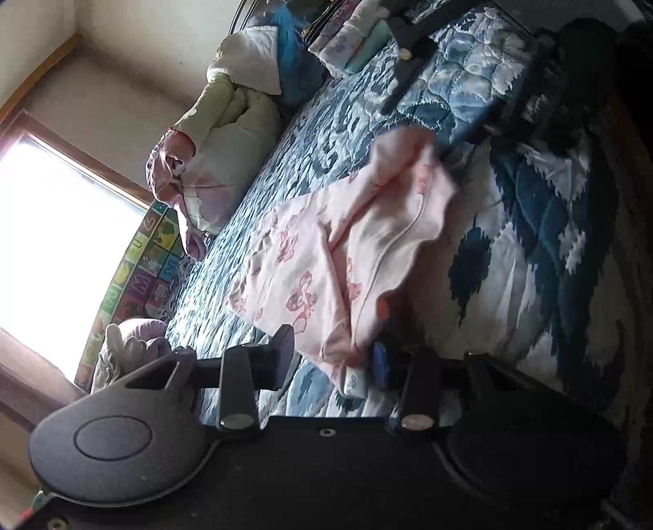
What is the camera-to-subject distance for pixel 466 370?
82mm

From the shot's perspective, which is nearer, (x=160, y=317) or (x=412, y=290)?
(x=412, y=290)

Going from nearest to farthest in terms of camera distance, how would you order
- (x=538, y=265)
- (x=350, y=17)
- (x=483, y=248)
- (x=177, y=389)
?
(x=177, y=389)
(x=538, y=265)
(x=483, y=248)
(x=350, y=17)

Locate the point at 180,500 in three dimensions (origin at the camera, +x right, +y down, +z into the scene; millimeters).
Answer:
(-25, 40, 35)

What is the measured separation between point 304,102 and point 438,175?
3.332ft

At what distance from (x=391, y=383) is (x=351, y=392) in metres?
0.052

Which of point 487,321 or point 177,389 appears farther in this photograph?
point 487,321

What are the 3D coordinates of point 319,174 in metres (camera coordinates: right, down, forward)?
(-0.011, -0.119, 0.397)

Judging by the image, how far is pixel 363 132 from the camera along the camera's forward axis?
33.9 cm

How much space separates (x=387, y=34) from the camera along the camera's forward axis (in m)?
0.496

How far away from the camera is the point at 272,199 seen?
22.79 inches

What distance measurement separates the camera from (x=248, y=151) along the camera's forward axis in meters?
0.999

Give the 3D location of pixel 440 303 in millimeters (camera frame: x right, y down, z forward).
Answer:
(55, 20, 142)

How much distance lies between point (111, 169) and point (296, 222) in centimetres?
190.0

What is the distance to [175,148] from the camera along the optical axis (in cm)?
83.2

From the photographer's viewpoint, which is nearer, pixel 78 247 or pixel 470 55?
pixel 470 55

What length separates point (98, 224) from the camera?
1.552m

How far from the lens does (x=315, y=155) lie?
1.546 ft

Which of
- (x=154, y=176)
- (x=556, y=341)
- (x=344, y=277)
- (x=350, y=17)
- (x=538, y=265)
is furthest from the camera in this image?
(x=154, y=176)

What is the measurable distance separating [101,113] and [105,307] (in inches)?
53.29

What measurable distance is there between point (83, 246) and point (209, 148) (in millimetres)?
1285

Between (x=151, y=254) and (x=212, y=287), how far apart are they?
1.233 m

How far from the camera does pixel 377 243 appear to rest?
172 mm
